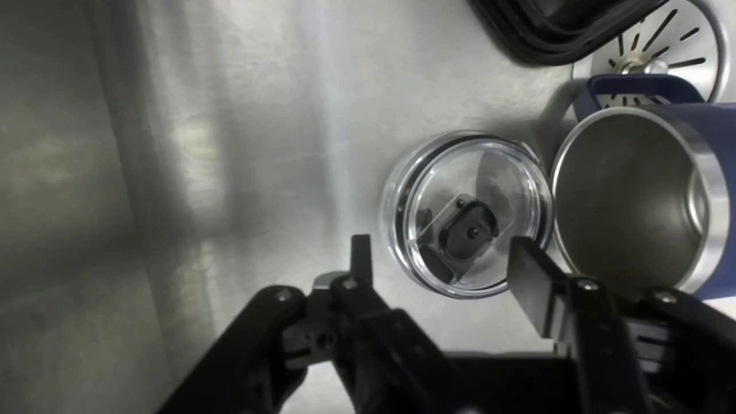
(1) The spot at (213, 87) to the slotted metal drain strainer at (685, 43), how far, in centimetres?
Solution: The distance is about 25.6 cm.
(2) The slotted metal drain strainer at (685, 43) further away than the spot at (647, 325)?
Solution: Yes.
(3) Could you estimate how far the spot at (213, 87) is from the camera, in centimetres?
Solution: Close to 18.5 cm.
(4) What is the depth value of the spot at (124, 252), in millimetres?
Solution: Somewhere near 188 mm.
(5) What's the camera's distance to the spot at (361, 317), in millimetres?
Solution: It's about 100 mm away.
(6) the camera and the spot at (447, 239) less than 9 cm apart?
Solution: No.
